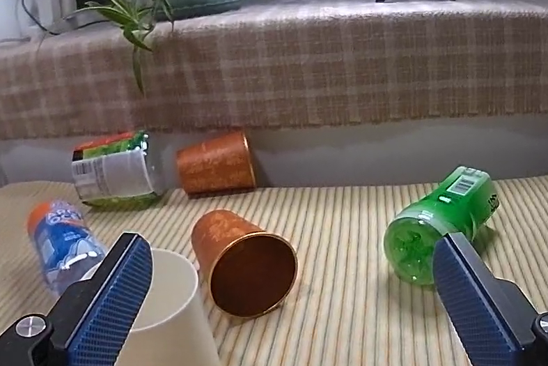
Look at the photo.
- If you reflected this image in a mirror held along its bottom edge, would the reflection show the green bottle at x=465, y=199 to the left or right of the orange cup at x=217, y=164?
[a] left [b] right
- b
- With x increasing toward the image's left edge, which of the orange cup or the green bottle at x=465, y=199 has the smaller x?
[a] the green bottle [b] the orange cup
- a
